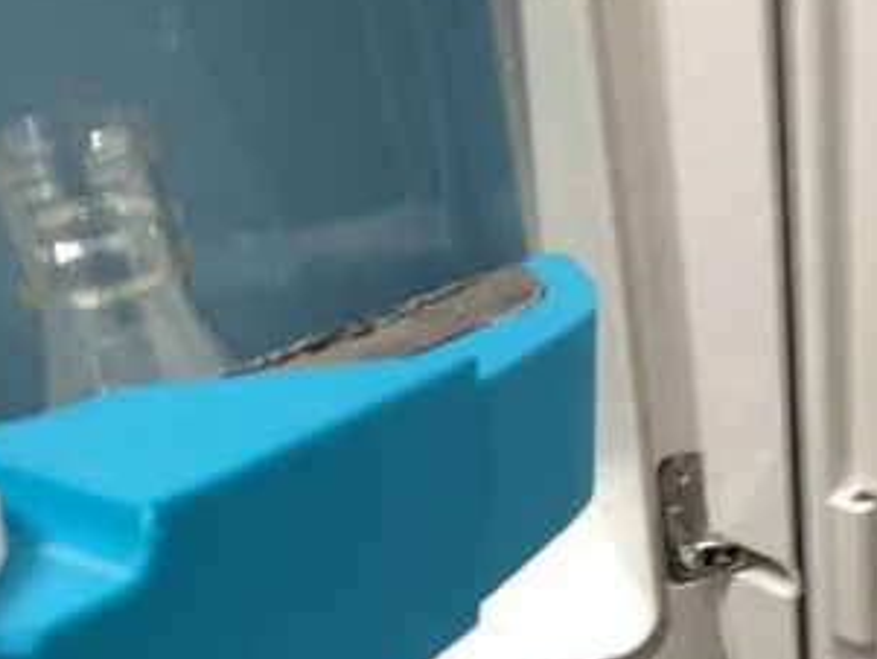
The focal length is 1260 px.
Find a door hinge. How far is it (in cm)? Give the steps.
Pixel: (700, 552)
Endpoints: (679, 452), (710, 577)
Size in pixels = sqrt((710 - 679)^2 + (577 - 452)^2) = 129 px
Real size: about 2.9 cm
Depth = focal length * real size / size in pixels = 1260 * 2.9 / 129 = 28.3 cm
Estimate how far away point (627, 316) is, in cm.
27.1
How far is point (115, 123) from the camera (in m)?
0.408
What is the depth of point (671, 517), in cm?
29.4
